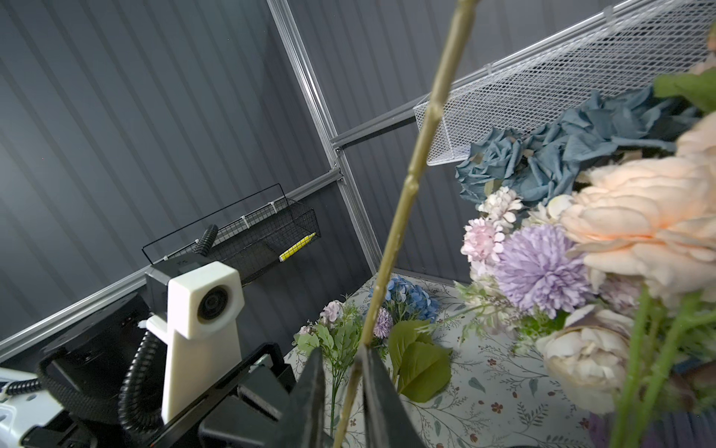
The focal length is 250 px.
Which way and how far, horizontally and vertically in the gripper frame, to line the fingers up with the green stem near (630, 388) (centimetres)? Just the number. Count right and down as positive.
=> 15.8, 5.2
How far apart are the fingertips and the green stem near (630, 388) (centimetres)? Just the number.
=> 16.8
